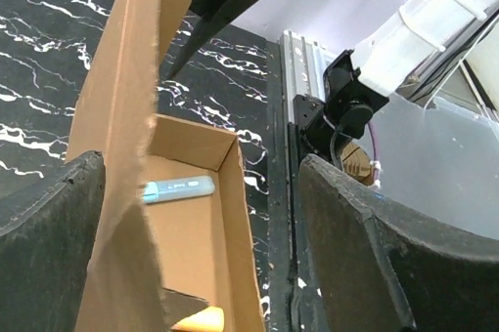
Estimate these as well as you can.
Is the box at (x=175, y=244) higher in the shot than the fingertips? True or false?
False.
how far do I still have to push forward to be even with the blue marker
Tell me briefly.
14.6cm or so.
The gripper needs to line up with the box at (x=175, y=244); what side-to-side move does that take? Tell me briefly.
From here, 3.0cm left.
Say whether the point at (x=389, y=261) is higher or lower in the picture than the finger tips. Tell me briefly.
The point at (x=389, y=261) is lower in the picture.
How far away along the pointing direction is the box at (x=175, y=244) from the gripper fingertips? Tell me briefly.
9.2cm forward.
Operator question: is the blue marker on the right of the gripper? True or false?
false
